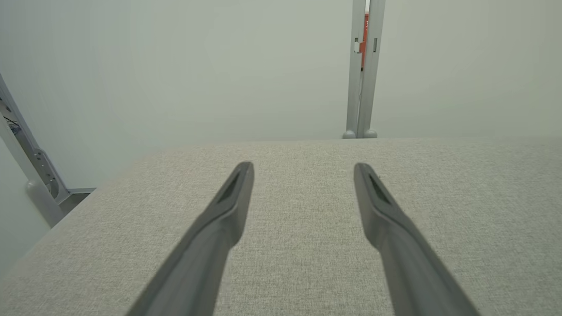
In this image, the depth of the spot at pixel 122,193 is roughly 358 millimetres.
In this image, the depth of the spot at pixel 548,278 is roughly 186 millimetres.
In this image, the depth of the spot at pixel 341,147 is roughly 409 millimetres.
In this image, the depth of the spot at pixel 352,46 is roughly 653 millimetres.
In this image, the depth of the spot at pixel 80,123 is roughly 778 millimetres.
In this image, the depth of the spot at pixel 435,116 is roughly 735 millimetres.
